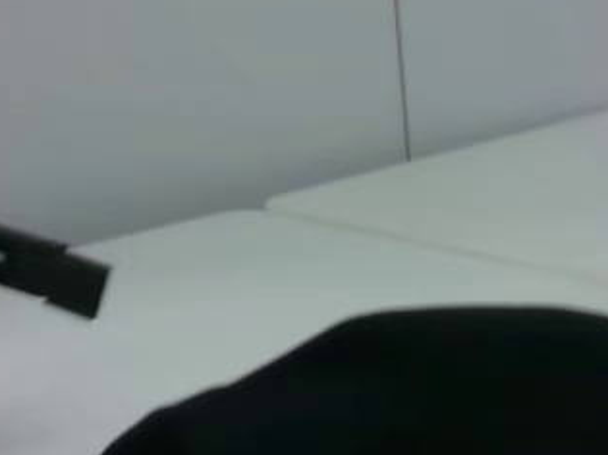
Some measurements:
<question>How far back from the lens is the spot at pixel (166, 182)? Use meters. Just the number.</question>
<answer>0.943</answer>
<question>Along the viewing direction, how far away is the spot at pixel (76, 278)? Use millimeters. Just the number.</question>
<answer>495</answer>
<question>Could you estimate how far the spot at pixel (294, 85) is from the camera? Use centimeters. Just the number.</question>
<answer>99.1</answer>
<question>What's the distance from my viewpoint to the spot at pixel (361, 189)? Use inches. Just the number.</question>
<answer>36.9</answer>
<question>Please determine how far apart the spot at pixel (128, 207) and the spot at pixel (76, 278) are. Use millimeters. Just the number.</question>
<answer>438</answer>
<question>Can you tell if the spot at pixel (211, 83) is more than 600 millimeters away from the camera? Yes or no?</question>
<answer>Yes</answer>
